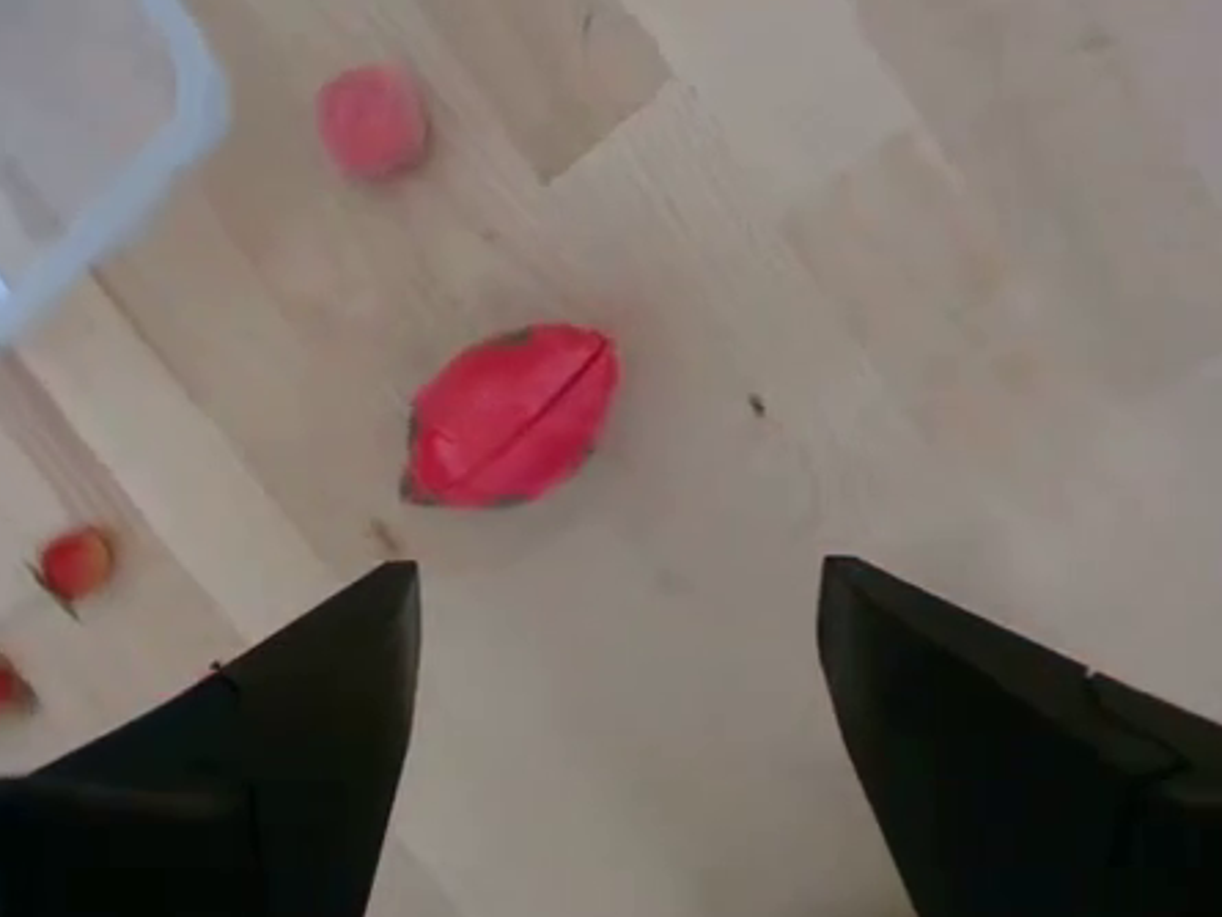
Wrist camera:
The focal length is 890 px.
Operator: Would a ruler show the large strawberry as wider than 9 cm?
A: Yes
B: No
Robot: B
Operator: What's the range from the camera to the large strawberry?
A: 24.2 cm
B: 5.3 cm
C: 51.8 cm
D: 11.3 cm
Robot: A
